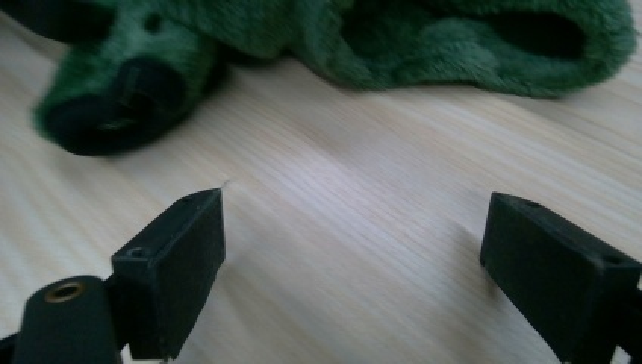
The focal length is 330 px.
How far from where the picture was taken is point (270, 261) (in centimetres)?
10.5

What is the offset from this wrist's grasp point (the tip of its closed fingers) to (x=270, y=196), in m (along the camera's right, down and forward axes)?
(-0.026, -0.001, 0.003)

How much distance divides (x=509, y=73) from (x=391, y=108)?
0.05 m

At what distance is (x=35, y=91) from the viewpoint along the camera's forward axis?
141 millimetres

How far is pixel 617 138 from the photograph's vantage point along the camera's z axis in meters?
0.12

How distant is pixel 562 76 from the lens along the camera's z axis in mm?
125

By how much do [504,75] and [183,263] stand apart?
0.13 meters

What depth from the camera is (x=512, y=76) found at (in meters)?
0.13

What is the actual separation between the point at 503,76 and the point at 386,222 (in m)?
0.08

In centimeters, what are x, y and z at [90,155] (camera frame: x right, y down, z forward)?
(-8.1, -0.9, 11.4)

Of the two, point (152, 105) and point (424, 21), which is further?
point (424, 21)

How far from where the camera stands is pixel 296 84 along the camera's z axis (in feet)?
0.45

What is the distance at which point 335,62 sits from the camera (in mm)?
125

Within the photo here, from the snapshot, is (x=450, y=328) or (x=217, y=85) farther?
(x=217, y=85)

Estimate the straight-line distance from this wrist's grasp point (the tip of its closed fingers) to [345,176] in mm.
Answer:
10

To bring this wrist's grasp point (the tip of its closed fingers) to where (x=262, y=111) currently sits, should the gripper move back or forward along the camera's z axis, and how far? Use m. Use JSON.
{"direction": "forward", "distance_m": 0.020}

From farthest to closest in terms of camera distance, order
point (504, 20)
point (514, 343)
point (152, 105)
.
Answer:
point (504, 20)
point (152, 105)
point (514, 343)

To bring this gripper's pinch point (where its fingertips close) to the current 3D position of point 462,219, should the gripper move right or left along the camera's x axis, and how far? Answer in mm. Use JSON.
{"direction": "right", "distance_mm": 38}

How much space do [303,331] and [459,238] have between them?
0.06 metres

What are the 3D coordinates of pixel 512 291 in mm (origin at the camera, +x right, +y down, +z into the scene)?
(45, 26, 77)

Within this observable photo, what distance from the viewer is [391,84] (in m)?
0.14

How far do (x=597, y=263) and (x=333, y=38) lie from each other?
0.328 ft

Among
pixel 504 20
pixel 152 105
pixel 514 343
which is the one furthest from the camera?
pixel 504 20

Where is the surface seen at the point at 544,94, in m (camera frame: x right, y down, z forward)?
(0.089, -0.035, 0.131)

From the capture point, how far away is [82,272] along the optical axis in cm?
10.4

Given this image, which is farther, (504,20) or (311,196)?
(504,20)

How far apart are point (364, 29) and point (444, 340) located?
12.0 cm
